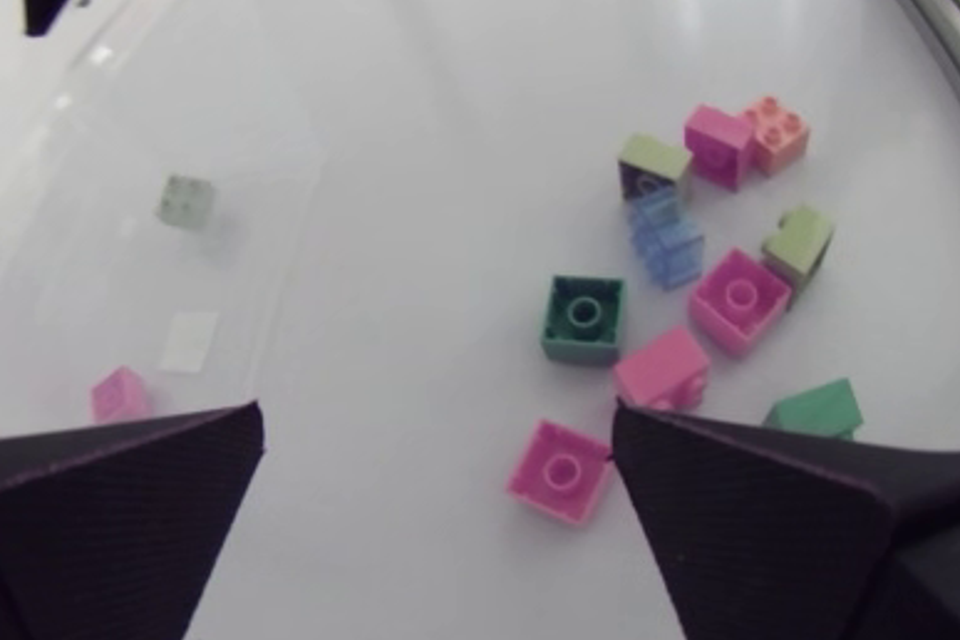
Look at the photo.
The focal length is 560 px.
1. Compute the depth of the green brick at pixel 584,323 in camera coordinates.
9.1 inches
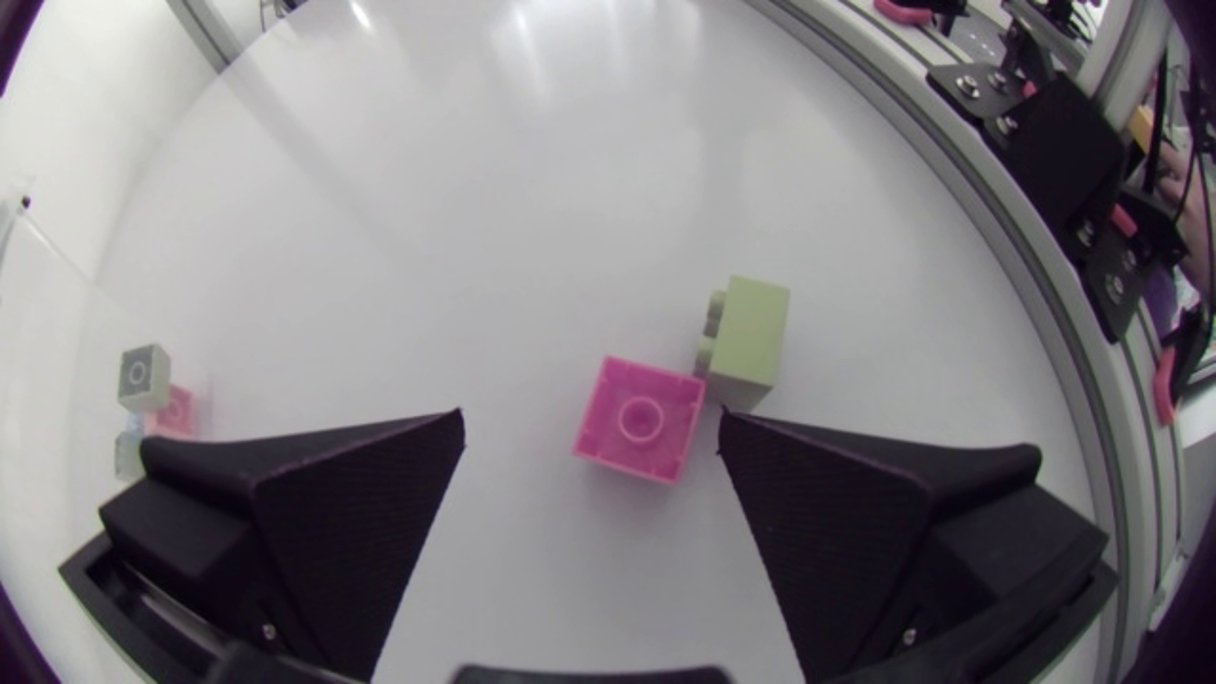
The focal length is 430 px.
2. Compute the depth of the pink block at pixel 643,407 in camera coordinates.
4.8 inches
